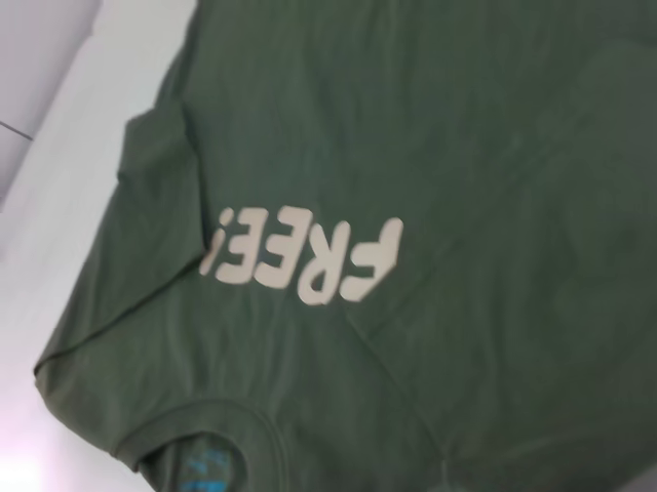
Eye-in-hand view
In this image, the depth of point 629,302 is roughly 24.1 cm.
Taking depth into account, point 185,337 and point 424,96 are 22.5 cm apart.
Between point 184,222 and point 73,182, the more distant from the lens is point 73,182.
